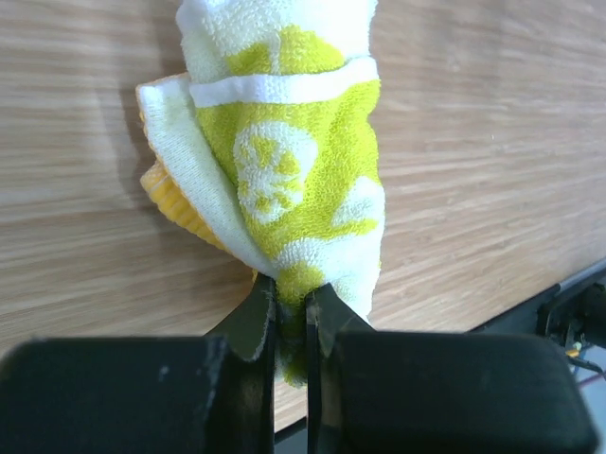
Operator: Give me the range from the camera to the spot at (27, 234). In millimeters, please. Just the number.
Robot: 114
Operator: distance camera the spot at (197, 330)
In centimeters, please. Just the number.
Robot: 15.5
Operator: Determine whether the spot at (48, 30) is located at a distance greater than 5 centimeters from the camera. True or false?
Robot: true
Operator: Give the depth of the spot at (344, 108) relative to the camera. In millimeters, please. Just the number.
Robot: 107
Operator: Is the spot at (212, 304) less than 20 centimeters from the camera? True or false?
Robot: true
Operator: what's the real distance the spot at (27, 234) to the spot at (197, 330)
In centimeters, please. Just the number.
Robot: 7.1
